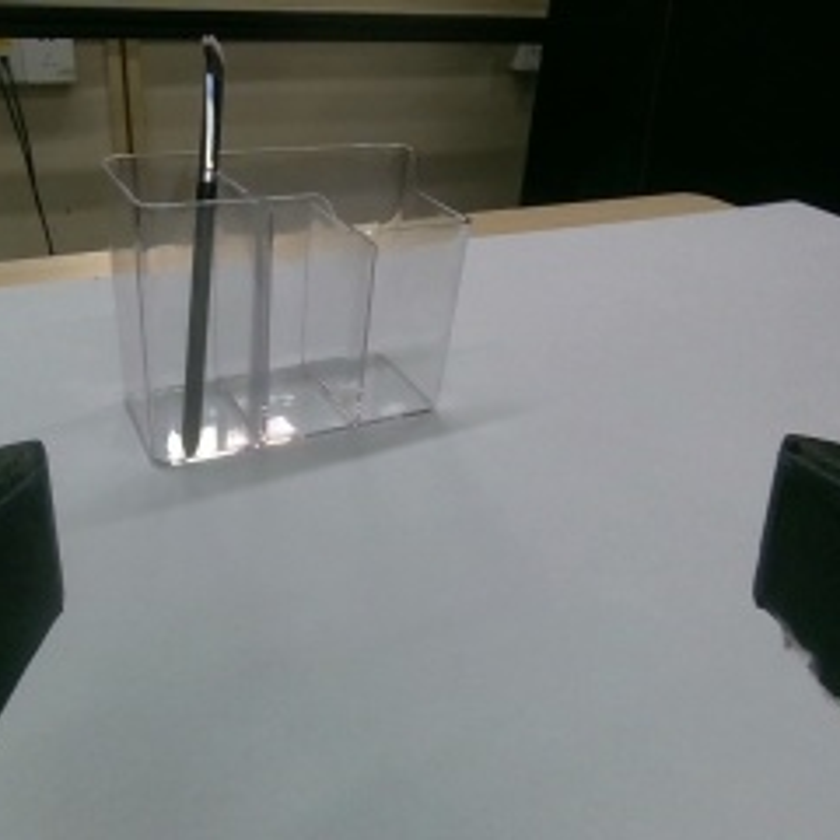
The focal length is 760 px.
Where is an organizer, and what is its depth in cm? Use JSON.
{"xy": [341, 246], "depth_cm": 26.8}
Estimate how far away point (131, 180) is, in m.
0.28
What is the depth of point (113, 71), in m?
1.38
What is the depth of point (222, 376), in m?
0.28
